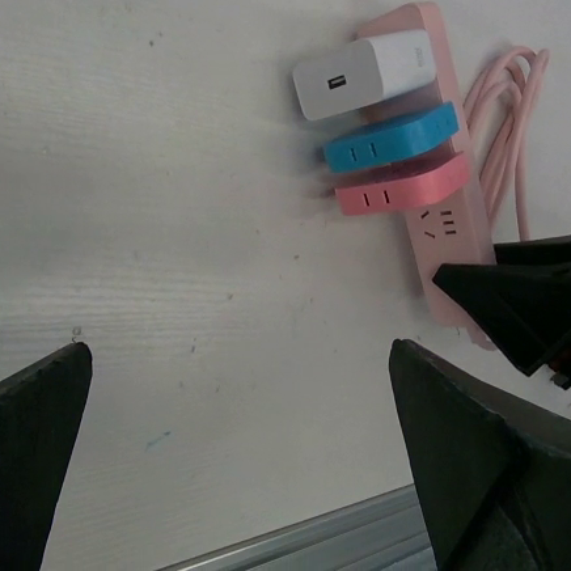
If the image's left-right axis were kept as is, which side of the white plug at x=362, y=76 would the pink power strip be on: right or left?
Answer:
Right
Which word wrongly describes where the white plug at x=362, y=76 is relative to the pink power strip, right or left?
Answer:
Right
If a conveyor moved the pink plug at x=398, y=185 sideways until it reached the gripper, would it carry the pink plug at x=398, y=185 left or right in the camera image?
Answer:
Left
